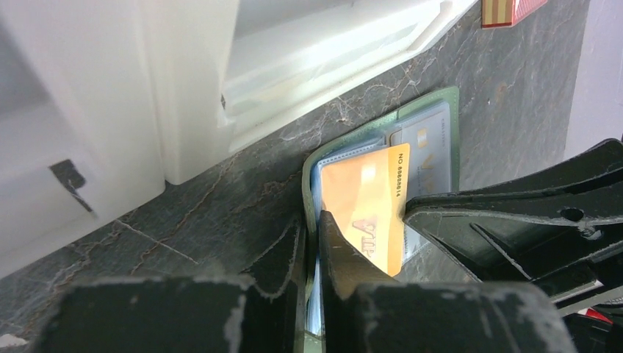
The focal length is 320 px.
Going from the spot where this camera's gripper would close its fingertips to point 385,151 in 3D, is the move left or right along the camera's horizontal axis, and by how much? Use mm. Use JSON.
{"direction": "right", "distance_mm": 38}

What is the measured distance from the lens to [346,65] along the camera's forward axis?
0.314 feet

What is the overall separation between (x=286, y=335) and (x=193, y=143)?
0.132 feet

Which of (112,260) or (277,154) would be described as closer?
(112,260)

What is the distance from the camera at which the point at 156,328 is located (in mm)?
30

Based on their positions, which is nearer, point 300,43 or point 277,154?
point 300,43

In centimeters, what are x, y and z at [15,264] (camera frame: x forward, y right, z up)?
(6.0, -5.8, -1.7)

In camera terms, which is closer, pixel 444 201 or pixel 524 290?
pixel 524 290

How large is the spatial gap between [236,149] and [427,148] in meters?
0.14

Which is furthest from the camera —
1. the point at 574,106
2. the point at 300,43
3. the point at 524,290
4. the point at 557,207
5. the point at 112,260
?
the point at 574,106

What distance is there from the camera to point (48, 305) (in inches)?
3.70

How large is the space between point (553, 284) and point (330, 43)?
0.574ft

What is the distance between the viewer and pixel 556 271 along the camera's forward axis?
0.17 m

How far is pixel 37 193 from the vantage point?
0.165 feet

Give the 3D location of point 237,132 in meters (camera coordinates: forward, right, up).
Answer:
(0.076, -0.019, 0.011)

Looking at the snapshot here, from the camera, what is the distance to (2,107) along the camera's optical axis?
0.08m

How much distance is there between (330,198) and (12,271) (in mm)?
112

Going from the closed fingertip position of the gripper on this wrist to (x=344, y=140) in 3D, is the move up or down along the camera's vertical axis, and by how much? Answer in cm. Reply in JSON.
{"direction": "up", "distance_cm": 3.7}

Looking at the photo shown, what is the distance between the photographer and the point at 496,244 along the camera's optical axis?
0.571ft

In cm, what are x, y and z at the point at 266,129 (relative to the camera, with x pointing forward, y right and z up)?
(8.8, -1.4, 1.3)

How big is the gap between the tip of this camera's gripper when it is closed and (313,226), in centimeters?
1.1

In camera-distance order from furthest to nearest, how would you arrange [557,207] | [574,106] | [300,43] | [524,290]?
1. [574,106]
2. [557,207]
3. [300,43]
4. [524,290]

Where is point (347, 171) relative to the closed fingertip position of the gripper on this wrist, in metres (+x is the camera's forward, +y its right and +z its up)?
(0.003, 0.017, 0.021)

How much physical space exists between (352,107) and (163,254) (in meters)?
0.11

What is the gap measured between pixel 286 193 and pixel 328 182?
0.066ft

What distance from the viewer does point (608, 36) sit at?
16.61 inches

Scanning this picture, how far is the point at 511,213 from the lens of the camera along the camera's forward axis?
0.16 meters
